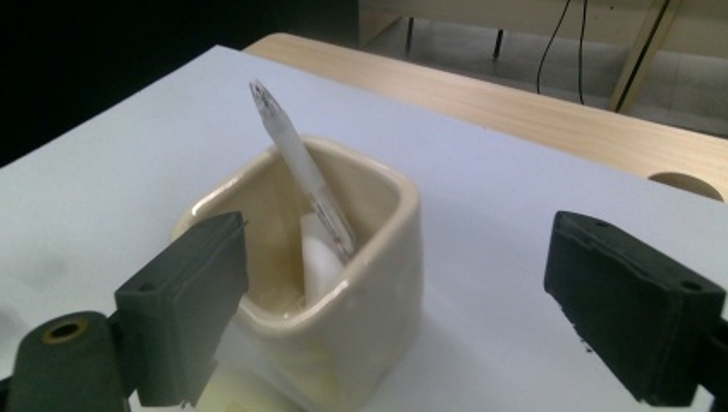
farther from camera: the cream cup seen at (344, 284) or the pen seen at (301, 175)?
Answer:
pen
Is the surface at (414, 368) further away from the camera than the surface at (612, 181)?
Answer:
No
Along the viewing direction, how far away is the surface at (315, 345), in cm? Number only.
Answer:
12.1
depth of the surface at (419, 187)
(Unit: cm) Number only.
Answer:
29.2
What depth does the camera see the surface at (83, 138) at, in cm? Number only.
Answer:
40.5
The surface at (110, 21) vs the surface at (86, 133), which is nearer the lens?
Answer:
surface at (86, 133)
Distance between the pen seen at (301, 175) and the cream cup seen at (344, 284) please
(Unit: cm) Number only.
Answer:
6.7
